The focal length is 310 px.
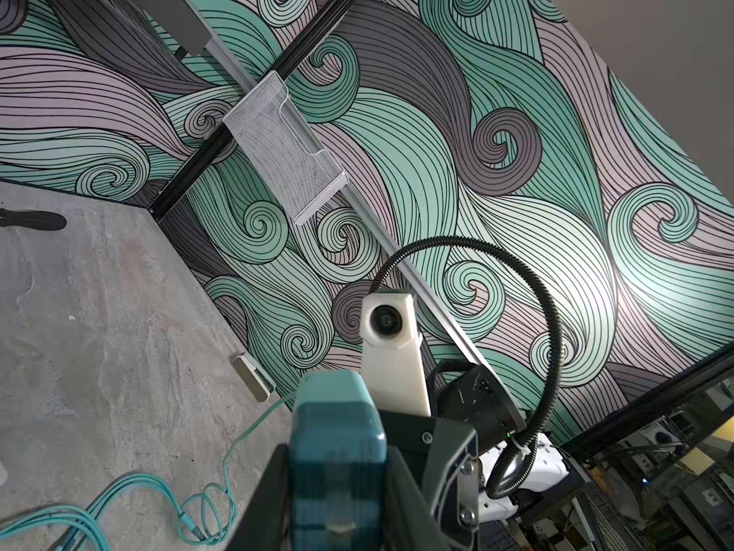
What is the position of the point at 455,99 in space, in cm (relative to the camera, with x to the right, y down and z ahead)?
(18.6, -35.4, 70.3)

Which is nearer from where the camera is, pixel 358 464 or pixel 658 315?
pixel 358 464

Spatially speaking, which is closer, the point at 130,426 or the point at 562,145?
the point at 130,426

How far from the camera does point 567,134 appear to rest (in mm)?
688

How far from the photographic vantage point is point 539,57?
682 millimetres

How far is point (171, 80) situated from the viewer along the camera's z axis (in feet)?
1.843

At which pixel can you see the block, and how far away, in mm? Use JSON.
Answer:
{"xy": [337, 430], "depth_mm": 86}

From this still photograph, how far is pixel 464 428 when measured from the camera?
0.584ft

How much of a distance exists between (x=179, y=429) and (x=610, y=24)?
0.995 m

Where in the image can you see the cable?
[251, 430]

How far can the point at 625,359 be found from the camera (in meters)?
0.701

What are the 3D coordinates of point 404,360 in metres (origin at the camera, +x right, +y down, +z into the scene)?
(0.024, 0.054, 0.212)

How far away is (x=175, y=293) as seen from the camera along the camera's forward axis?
0.614 m

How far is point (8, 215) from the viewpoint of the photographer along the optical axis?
390 millimetres

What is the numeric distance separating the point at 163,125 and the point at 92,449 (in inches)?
23.05

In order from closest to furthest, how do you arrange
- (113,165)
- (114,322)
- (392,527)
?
(392,527) < (114,322) < (113,165)

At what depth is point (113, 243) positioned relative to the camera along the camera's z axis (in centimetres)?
55.0

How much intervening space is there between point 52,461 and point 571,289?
88.0 centimetres

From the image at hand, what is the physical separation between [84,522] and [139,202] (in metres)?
0.673
